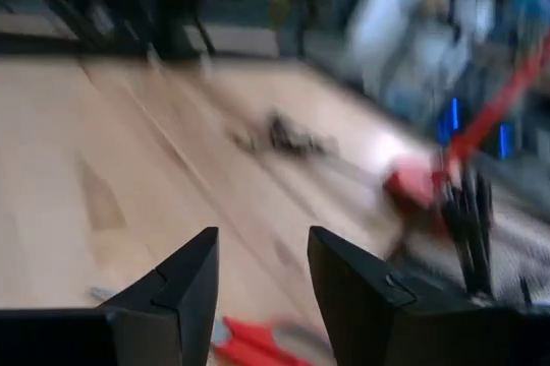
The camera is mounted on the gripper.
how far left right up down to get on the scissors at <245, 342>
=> Left 0.5 cm, down 13.6 cm
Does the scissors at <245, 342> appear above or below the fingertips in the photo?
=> Below
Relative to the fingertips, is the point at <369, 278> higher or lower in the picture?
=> Lower
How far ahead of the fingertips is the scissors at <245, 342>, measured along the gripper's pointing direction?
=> Around 8.8 cm
